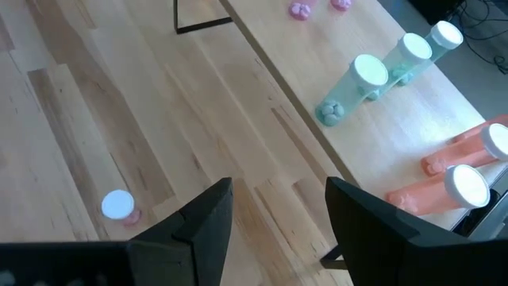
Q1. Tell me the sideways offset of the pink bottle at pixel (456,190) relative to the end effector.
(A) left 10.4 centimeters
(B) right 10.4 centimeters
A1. (B) right 10.4 centimeters

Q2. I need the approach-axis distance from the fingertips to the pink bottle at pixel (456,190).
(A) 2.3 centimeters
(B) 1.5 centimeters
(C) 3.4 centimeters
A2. (C) 3.4 centimeters

